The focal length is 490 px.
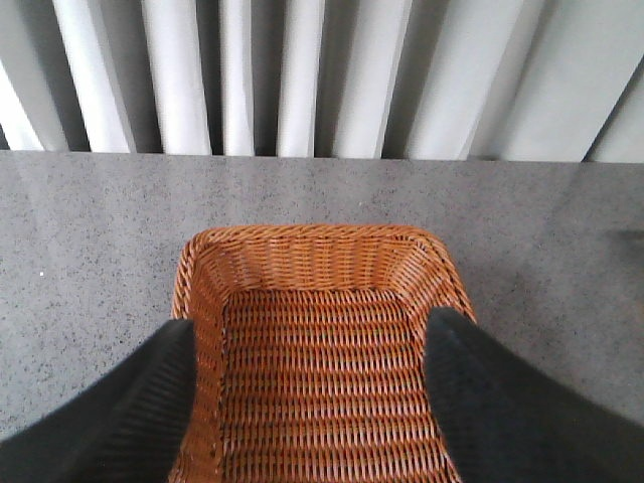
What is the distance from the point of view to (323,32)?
56.5cm

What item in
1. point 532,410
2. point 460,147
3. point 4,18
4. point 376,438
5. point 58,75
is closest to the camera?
point 532,410

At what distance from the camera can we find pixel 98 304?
18.31 inches

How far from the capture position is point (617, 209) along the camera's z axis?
65.0 cm

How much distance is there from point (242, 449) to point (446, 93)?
1.533ft

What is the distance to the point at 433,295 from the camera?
449mm

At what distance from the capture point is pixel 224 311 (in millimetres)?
457

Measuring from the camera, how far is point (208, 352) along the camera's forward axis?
1.329 ft

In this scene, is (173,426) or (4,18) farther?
(4,18)

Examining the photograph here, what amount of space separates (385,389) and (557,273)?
268mm

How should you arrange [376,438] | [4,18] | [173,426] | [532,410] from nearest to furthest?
[532,410], [173,426], [376,438], [4,18]

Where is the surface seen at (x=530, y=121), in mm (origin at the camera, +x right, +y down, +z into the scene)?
(284, -134, 679)

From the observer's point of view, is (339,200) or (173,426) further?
(339,200)

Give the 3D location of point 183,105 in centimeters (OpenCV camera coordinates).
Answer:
(-16.8, -13.8, 59.9)

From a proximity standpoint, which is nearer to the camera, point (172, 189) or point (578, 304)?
point (578, 304)

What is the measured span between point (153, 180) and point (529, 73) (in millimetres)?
490

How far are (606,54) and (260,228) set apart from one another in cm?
47.3

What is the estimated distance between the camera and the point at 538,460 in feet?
0.232

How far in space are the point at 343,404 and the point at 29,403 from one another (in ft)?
0.814

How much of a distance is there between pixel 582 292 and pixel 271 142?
42.2 centimetres

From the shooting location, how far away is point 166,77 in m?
0.575

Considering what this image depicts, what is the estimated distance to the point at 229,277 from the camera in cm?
47.0

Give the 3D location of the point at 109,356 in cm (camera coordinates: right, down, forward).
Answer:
(-18.4, 11.8, 42.8)
